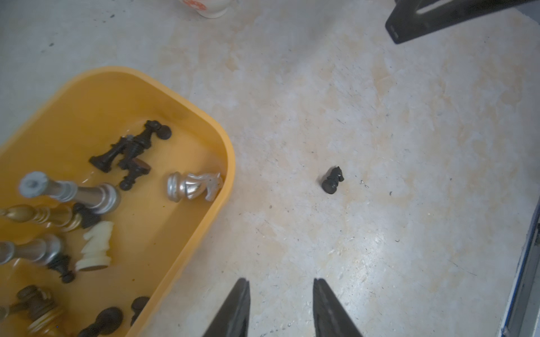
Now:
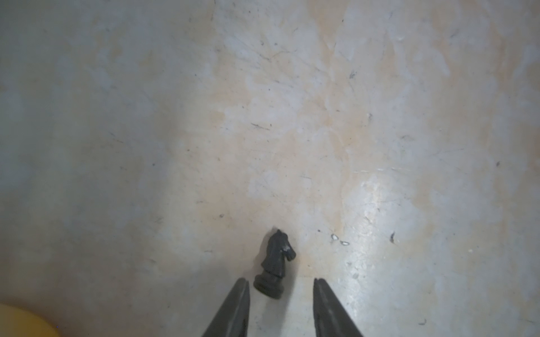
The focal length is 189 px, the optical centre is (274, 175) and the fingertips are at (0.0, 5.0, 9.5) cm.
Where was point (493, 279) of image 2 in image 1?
[438, 234]
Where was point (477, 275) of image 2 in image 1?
[430, 228]
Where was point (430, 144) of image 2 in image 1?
[418, 158]
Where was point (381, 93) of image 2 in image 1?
[399, 127]
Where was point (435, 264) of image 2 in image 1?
[409, 214]
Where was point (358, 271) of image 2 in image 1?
[370, 202]
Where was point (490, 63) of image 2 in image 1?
[455, 133]
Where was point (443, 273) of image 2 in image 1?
[413, 220]
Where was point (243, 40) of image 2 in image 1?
[342, 84]
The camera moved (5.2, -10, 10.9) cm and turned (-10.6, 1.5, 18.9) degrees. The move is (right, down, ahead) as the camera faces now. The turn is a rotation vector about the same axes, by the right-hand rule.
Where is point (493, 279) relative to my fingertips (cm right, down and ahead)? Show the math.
Match in image 1: (438, 234)
Lens distortion: small
Without the rotation = (438, 234) rotated by (10.6, -1.5, -18.9) degrees = (432, 144)
Parallax in y = 144 - 279 = -135 px
Pixels from centre = 144 - 175 = -31 px
Depth = (focal length × move down - pixels from centre × move ahead) / parallax = (189 × (-10) - (-31) × 10.9) / (-135) = (-1890 - (-337.9)) / (-135) = -1552.1 / (-135) = 11.5 cm
Right of the camera ≈ 13.4 cm
Down from the camera ≈ 5.9 cm
Offset = (right, down, depth) - fingertips = (13.4, 5.9, 11.5) - (0.0, 5.0, 9.5) = (13.4, 0.9, 2.0) cm
Would closing now pinch that exact spot? no
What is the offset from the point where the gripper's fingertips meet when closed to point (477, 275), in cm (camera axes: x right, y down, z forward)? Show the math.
Match in image 1: (430, 228)
Lens distortion: small
Without the rotation = (430, 228) rotated by (10.6, -1.5, -18.9) degrees = (423, 141)
Parallax in y = 141 - 275 = -134 px
Pixels from centre = 141 - 175 = -34 px
Depth = (focal length × move down - pixels from centre × move ahead) / parallax = (189 × (-10) - (-34) × 10.9) / (-134) = (-1890 - (-370.6)) / (-134) = -1519.4 / (-134) = 11.3 cm
Right of the camera ≈ 12.2 cm
Down from the camera ≈ 5.6 cm
Offset = (right, down, depth) - fingertips = (12.2, 5.6, 11.3) - (0.0, 5.0, 9.5) = (12.2, 0.6, 1.8) cm
Would closing now pinch that exact spot? no
